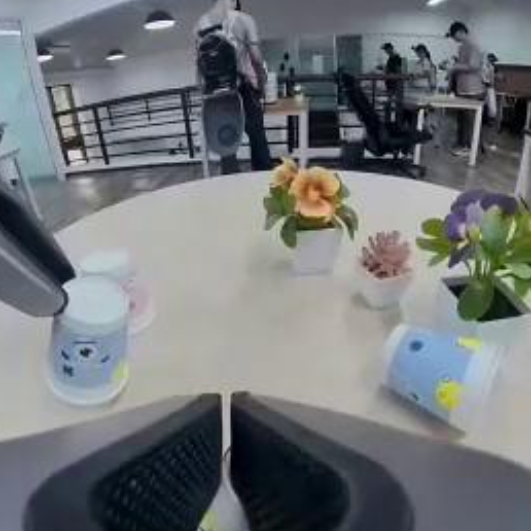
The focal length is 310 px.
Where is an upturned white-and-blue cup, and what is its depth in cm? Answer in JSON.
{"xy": [93, 340], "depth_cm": 19.4}
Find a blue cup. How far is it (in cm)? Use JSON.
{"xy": [439, 371], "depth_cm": 18.3}
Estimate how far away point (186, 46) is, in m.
4.05
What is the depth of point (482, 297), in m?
0.20
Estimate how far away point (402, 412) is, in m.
0.21
